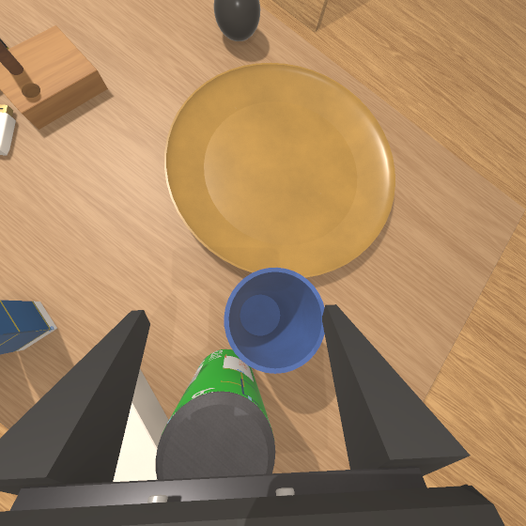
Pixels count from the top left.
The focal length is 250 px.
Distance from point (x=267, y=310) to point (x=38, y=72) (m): 0.325
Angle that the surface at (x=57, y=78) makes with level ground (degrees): 0
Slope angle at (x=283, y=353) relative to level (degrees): 84
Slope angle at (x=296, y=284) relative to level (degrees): 84
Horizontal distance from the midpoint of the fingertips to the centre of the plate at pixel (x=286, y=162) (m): 0.165
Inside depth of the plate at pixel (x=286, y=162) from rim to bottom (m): 0.015
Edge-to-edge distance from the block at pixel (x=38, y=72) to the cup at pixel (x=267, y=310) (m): 0.268
